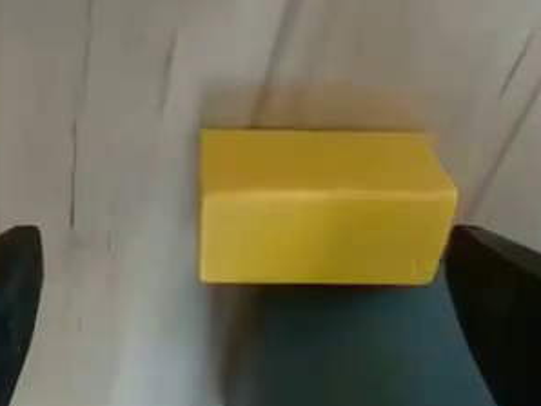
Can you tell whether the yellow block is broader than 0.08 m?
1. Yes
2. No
2
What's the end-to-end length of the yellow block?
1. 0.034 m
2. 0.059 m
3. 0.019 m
2
